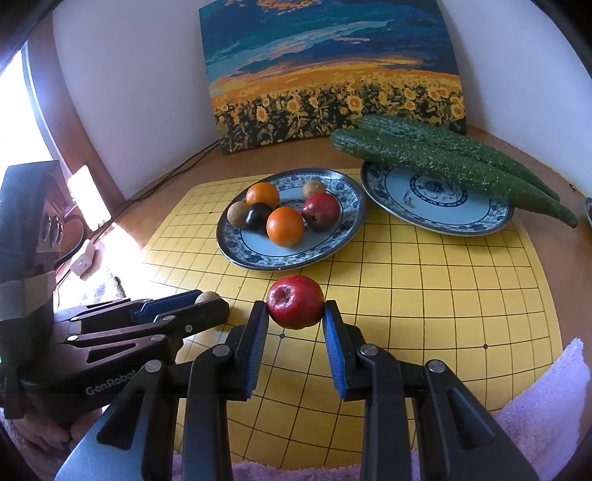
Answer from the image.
Prompt: what depth is pixel (238, 384) at
Measure in millimetres.
Response: 65 mm

Prompt: between pixel (137, 91) and pixel (319, 316) which is further from camera
Response: pixel (137, 91)

Prompt: Checking: how far is pixel (452, 396) from my camera right now in millimetres?
Response: 49 mm

Prompt: If you stretched a string from pixel (233, 224) straight to pixel (126, 270), how long would it be in millimetres?
Response: 177 mm

